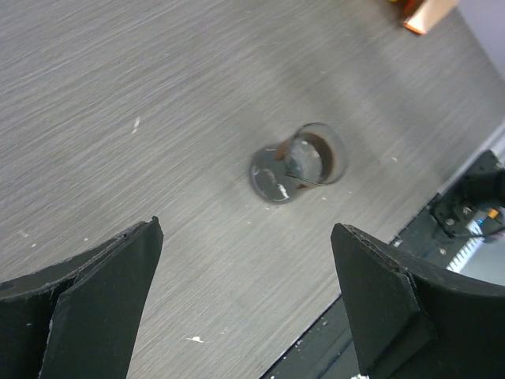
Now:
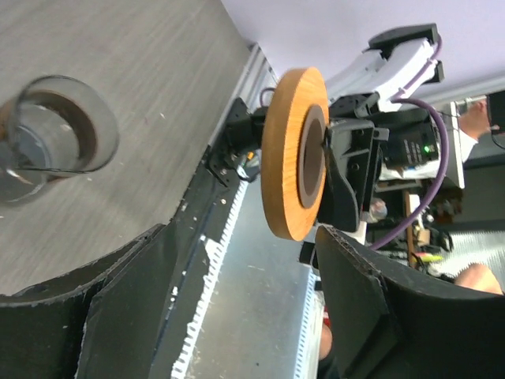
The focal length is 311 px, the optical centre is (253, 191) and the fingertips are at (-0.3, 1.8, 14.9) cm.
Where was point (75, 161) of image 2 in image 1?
[318, 177]
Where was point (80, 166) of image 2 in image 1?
[320, 180]
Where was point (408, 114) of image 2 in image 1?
out of view
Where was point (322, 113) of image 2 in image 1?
out of view
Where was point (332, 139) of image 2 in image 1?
out of view
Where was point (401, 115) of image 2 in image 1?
out of view
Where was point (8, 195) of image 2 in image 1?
[275, 196]
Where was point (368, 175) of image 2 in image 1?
out of view
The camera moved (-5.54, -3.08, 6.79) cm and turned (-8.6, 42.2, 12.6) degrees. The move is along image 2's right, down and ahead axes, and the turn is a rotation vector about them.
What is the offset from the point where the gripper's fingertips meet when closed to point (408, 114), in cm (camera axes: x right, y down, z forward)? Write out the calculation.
Same point in image 1: out of view, so can't triangulate
Depth by eye ≈ 33.0 cm
Right of the camera ≈ 16.6 cm
Down from the camera ≈ -8.3 cm
Offset = (right, down, depth) - fingertips = (16.6, -8.3, 33.0) - (-0.3, 1.8, 14.9) = (16.9, -10.1, 18.1) cm
Between the fingers? no
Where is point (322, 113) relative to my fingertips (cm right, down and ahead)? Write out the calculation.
Same point in image 1: out of view, so can't triangulate
Depth by eye ≈ 18.7 cm
Right of the camera = (x - centre x) * depth / focal length = (322 - 253) * 18.7 / 311 = 4.1 cm
Down from the camera = (y - centre y) * depth / focal length = (113 - 191) * 18.7 / 311 = -4.7 cm
Offset = (right, down, depth) - fingertips = (4.1, -4.7, 18.7) - (-0.3, 1.8, 14.9) = (4.4, -6.5, 3.8) cm
Between the fingers? no
